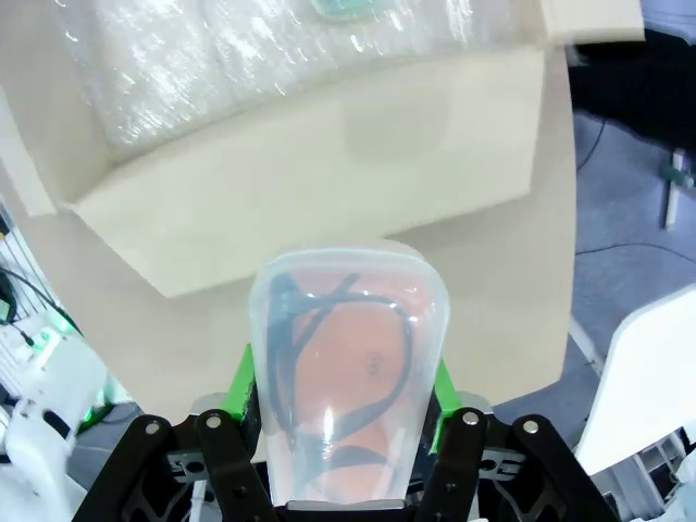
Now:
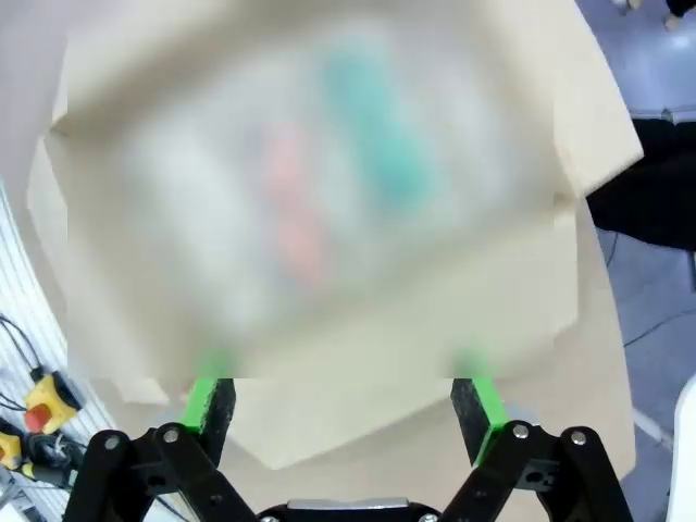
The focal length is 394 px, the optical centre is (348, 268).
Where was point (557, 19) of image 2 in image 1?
out of view
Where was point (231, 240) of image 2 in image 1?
[148, 39]
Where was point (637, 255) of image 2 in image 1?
[613, 169]
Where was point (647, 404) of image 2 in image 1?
[586, 319]
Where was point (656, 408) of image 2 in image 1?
[594, 326]
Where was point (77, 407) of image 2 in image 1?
[4, 231]
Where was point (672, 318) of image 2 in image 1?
[631, 244]
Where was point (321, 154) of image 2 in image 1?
out of view
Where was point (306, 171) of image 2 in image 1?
out of view
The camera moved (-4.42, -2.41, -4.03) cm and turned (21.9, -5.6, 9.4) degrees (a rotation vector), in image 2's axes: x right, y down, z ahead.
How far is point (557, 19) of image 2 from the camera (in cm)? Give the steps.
Same point in image 1: out of view, so can't triangulate
Estimated depth ≈ 27.0 cm
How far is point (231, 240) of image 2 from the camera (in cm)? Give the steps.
Same point in image 1: (148, 39)
Lens distortion: too large to triangulate
Estimated depth ≈ 35.4 cm
